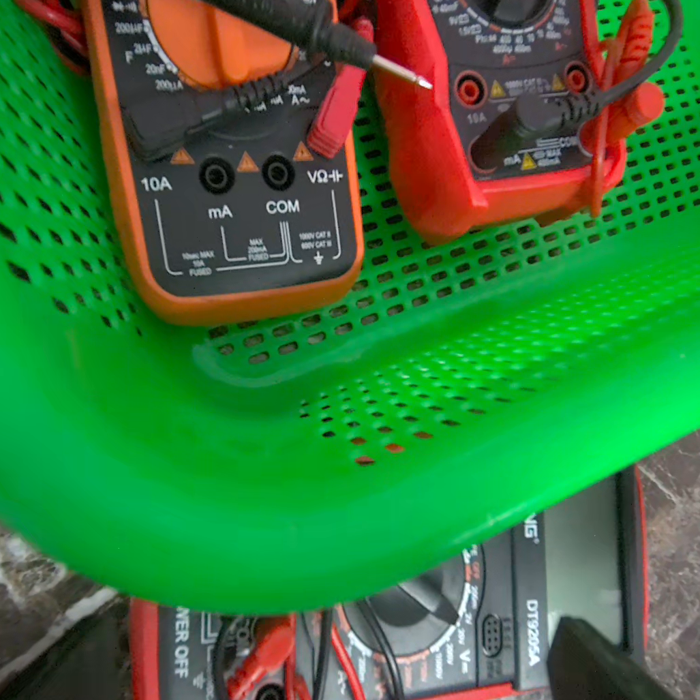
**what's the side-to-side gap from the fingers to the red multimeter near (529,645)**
Right by 7 centimeters.

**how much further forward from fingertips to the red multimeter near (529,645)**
About 4 centimeters.

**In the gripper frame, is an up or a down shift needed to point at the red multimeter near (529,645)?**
Down.

